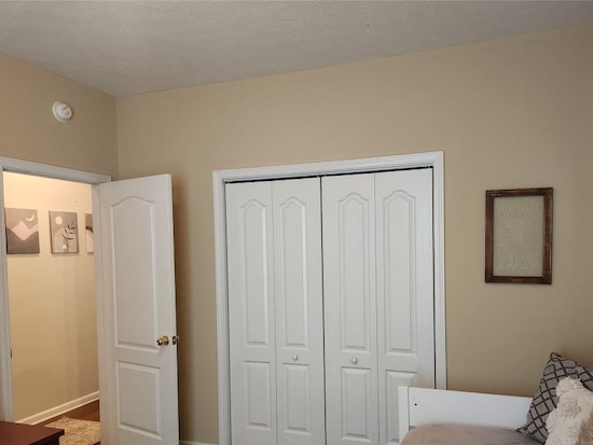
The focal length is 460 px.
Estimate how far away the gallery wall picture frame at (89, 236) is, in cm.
458.2
